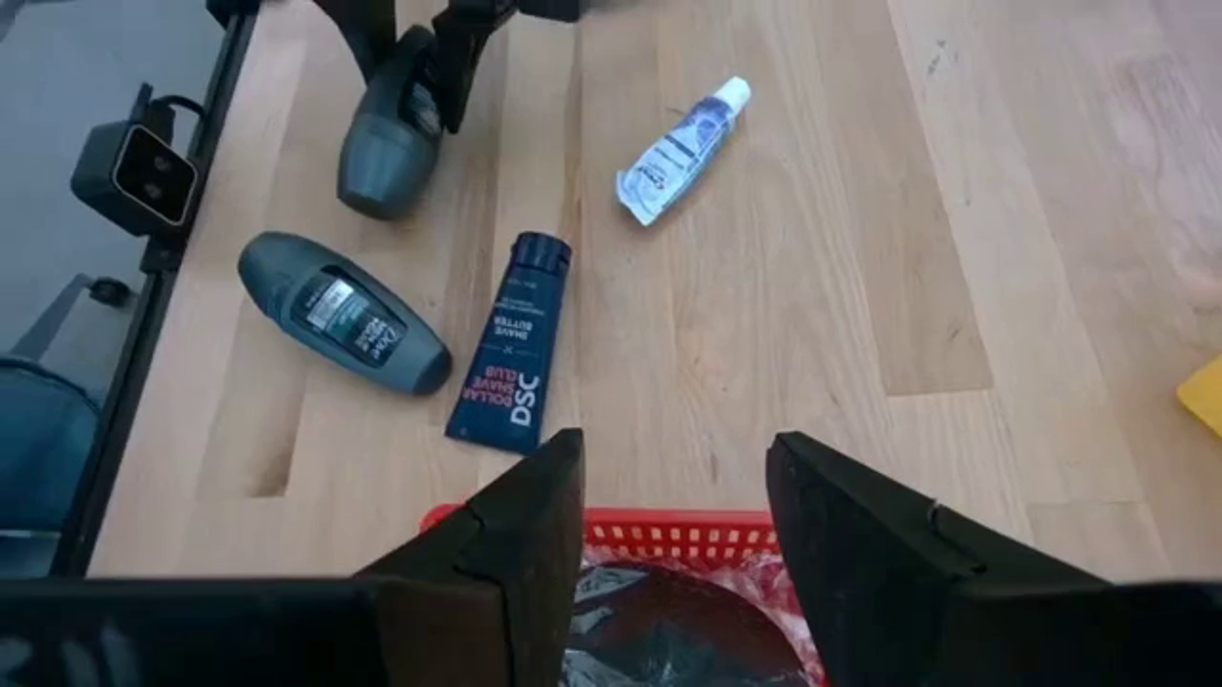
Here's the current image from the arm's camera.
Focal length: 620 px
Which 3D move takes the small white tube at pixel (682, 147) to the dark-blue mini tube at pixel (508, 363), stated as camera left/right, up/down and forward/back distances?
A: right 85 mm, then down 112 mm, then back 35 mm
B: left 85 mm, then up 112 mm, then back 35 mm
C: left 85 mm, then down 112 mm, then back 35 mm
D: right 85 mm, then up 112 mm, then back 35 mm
C: left 85 mm, then down 112 mm, then back 35 mm

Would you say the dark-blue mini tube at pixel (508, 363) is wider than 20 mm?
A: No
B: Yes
B: Yes

